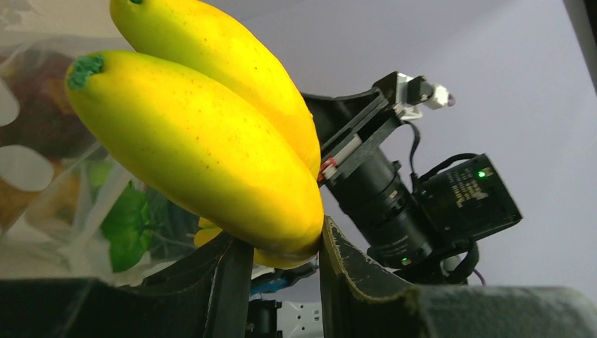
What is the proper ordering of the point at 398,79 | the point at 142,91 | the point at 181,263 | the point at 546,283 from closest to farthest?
1. the point at 142,91
2. the point at 181,263
3. the point at 398,79
4. the point at 546,283

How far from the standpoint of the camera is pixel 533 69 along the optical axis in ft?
2.47

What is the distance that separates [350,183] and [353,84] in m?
0.66

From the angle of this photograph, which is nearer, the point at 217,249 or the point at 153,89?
the point at 153,89

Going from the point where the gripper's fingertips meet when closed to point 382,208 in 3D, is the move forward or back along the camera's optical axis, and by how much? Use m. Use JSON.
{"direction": "forward", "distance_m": 0.095}

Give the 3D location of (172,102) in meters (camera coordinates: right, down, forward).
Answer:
(-0.029, -0.015, 0.067)

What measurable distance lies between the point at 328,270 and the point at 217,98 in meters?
0.06

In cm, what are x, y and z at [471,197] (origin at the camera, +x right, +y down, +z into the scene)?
(12.8, 2.1, 22.8)

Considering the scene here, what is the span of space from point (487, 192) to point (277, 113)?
19.9cm

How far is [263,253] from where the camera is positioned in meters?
0.12

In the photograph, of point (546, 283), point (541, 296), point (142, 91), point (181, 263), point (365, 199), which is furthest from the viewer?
point (546, 283)

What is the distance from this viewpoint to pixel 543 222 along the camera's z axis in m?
0.73

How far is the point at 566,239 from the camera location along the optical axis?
724 mm

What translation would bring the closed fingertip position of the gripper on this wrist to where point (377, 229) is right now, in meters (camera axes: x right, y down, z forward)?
(0.070, 0.025, 0.105)

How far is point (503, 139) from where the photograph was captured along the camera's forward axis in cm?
75.9

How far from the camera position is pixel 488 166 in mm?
229

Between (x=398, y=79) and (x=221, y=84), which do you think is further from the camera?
(x=398, y=79)

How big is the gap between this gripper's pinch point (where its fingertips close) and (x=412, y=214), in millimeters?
143

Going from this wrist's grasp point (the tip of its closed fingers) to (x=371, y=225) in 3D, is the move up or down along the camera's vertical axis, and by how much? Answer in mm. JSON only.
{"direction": "down", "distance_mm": 22}

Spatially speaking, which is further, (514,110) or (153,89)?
(514,110)

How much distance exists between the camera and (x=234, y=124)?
2.97 inches

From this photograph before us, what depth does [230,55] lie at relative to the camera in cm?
8.2

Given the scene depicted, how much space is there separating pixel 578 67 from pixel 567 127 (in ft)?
0.48

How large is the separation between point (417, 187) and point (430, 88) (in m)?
0.10

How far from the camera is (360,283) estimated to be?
0.226 feet

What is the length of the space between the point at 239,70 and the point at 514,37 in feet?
3.07

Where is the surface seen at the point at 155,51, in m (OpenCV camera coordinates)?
(-0.037, -0.030, 0.077)
